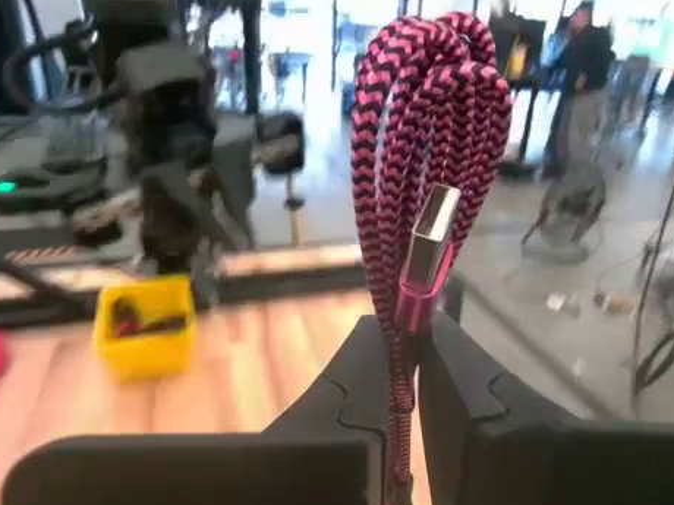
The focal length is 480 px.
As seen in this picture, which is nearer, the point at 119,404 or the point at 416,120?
the point at 416,120

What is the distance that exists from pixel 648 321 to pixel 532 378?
2.894 feet

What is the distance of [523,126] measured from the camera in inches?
171.48

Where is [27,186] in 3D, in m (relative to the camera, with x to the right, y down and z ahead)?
(-0.690, -0.147, 1.074)

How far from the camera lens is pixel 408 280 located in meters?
0.087

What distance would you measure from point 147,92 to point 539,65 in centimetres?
457.5

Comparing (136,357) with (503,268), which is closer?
(136,357)

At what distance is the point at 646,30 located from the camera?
12.121 feet

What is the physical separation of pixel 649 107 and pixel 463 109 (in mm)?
4684

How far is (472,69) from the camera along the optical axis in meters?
0.078

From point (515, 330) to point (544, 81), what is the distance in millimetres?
2872

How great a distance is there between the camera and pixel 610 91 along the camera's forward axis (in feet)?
12.272

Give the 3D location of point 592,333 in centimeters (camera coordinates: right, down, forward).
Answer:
(122.5, 38.5, 222.5)

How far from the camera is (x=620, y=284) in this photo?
8.788 ft

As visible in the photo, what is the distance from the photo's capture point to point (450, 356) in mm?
81

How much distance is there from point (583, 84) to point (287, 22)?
101.33 inches

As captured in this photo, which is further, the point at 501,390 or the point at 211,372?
the point at 211,372

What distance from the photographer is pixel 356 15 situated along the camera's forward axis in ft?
14.722

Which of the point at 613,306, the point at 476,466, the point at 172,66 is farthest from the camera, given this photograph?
the point at 613,306

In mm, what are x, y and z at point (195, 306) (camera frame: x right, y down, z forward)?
(-222, 85, 756)

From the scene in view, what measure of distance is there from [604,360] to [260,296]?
1832 millimetres

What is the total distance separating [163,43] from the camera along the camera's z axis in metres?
0.348

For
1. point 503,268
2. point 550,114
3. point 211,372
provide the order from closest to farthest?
1. point 211,372
2. point 503,268
3. point 550,114
